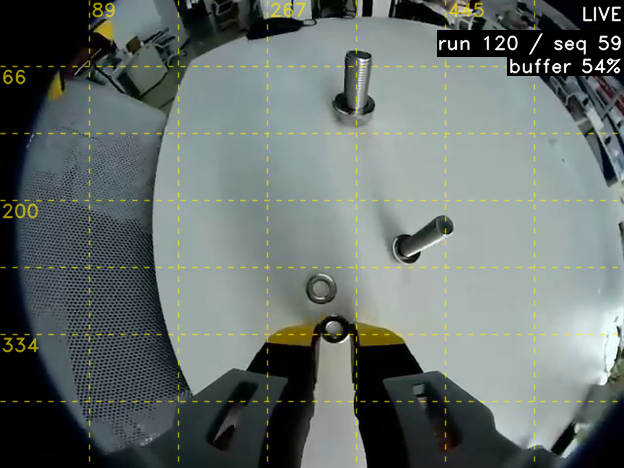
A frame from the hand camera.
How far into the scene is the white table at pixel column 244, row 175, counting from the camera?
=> 15.0 centimetres
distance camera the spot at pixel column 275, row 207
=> 14.2 centimetres
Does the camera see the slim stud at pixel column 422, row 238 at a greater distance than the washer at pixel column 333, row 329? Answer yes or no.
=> no
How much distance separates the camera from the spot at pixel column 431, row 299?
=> 12.1 centimetres
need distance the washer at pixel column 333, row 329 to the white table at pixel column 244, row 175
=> 13.0 centimetres
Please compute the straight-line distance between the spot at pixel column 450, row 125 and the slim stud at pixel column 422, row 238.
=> 15.4 centimetres
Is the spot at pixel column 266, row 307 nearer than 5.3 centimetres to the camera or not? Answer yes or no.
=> no
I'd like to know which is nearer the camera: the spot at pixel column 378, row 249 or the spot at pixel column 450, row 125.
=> the spot at pixel column 378, row 249
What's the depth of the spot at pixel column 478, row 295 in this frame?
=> 11.9 centimetres
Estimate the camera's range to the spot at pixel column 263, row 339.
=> 11.8 centimetres
